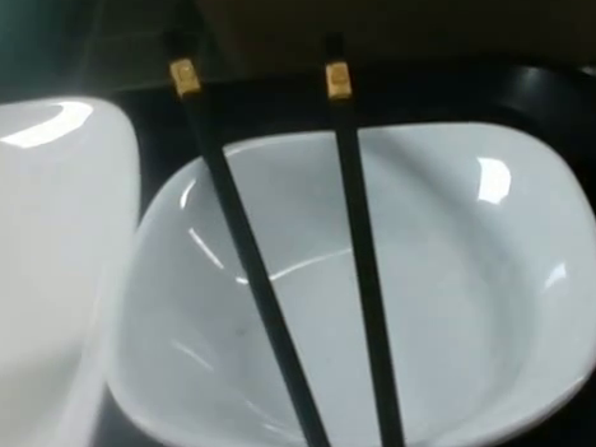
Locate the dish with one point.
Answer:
(492, 296)

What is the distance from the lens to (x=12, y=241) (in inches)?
14.01

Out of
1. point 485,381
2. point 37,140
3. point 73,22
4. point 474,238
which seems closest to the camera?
point 485,381

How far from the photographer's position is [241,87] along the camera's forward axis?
0.406 metres

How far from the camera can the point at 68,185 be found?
36.0 cm

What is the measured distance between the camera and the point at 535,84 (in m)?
0.385

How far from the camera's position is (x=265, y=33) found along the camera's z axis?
395 mm

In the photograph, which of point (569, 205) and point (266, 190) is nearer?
point (569, 205)

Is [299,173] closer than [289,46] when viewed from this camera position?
Yes

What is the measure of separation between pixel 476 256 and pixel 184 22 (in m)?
0.202

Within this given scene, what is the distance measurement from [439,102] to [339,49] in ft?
0.129

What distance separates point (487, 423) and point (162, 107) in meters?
0.203

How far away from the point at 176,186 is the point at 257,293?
39 millimetres

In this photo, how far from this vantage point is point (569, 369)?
0.254m

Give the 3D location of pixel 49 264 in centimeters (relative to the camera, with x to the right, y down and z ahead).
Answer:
(-7.3, 1.2, 34.3)

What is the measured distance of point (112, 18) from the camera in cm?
48.5

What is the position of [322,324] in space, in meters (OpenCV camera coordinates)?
(0.007, 0.028, 0.317)

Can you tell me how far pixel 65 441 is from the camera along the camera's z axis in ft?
0.913
